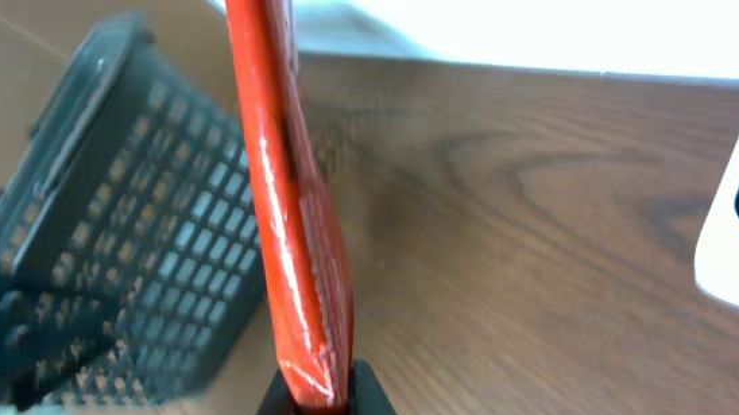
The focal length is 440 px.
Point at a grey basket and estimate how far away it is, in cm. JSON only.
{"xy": [123, 210], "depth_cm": 40.4}
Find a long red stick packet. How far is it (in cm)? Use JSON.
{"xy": [306, 264], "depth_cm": 7.4}
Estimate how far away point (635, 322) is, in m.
0.28
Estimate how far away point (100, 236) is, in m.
0.40
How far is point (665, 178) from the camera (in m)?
0.30
